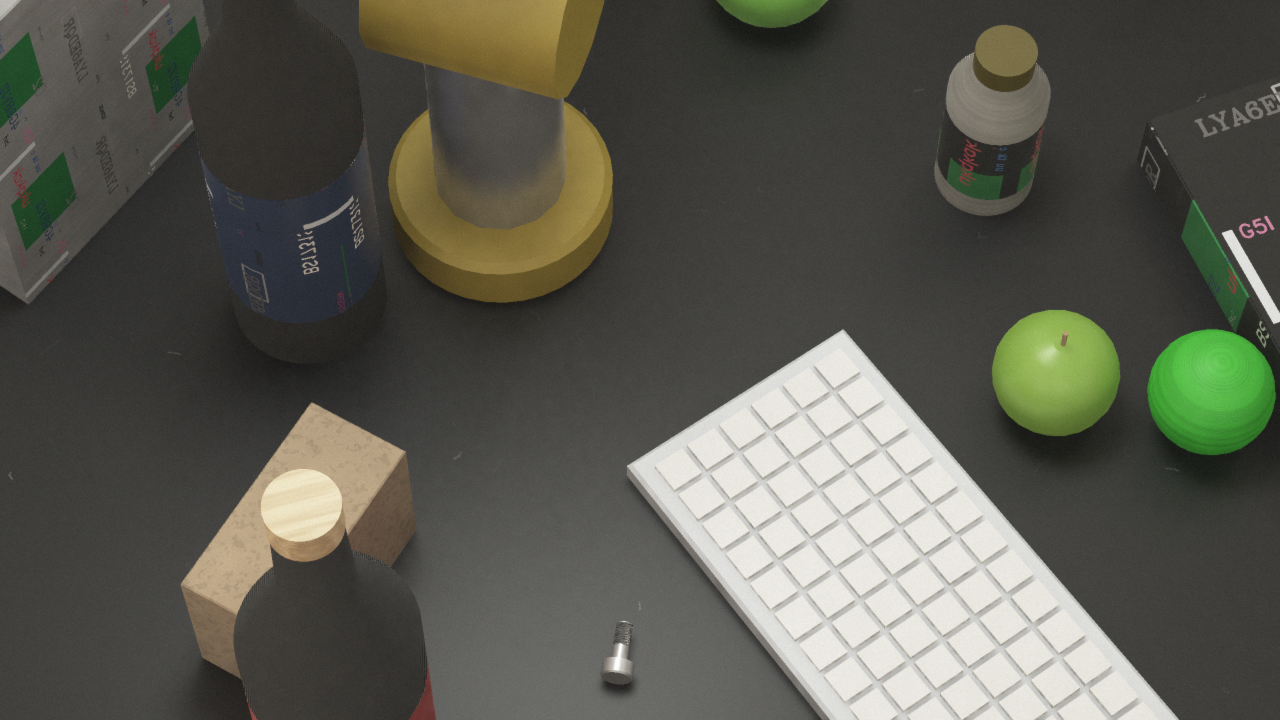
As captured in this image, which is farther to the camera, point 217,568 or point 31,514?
point 31,514

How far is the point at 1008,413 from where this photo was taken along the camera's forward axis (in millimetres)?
1472

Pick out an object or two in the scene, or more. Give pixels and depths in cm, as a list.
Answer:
- ball [1211, 392]: 143.8 cm

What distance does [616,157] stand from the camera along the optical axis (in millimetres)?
1568

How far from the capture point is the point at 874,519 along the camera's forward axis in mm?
1449

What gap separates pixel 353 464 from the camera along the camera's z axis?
1390 mm

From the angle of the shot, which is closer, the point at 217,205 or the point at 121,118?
the point at 217,205

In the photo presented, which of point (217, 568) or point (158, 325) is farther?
point (158, 325)

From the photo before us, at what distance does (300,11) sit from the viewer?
132.6 cm

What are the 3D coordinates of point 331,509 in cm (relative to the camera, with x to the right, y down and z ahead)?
(-11.4, 5.5, 113.4)

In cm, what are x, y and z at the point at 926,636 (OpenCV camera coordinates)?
(13.2, 12.8, 142.0)

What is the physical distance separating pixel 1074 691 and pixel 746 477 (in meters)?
0.18

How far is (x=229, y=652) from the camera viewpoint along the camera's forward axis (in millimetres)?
1403

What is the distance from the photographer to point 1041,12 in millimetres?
1614

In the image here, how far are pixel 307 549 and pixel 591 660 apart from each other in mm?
322

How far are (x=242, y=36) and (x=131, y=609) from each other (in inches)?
11.69

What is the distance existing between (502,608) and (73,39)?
33.1cm

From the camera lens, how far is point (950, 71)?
1.59 metres
